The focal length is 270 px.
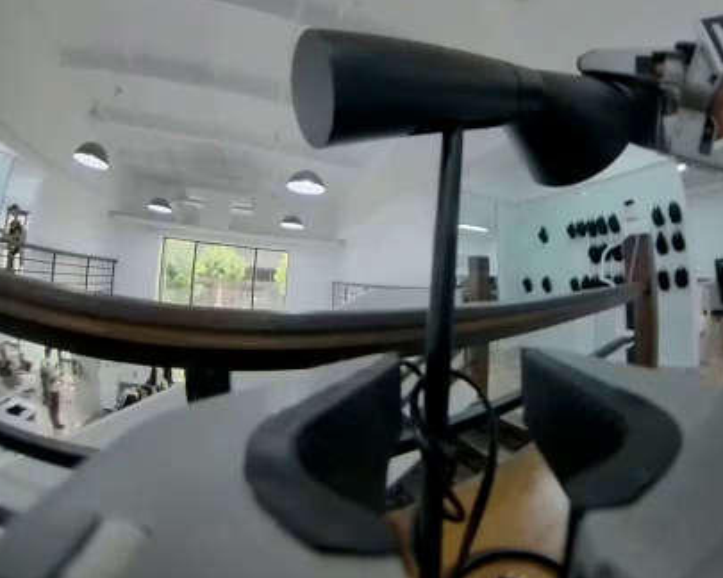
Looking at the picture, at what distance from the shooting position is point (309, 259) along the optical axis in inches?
260.38

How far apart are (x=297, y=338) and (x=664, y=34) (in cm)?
238.9

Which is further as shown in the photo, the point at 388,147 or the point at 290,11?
the point at 388,147

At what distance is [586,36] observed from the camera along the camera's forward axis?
36.23 inches

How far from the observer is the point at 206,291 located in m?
6.292

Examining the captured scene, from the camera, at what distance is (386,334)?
43.5 cm

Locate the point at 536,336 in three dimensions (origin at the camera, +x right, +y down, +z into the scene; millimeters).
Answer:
(2551, 852, 3570)

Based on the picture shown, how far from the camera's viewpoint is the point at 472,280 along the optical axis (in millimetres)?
2307

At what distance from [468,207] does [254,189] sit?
16.070ft

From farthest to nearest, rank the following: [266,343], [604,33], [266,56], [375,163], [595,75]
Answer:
[375,163] > [266,56] > [604,33] > [266,343] > [595,75]

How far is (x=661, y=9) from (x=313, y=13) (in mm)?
3325

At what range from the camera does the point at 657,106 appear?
10.3 centimetres

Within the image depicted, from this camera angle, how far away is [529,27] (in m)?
1.348

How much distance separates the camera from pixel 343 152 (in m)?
4.818

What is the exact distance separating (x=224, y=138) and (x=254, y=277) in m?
3.113

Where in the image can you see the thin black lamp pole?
(438,304)

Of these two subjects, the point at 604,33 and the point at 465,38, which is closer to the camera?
the point at 604,33

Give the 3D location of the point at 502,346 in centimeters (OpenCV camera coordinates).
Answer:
(203.9, 96.9, 374.6)
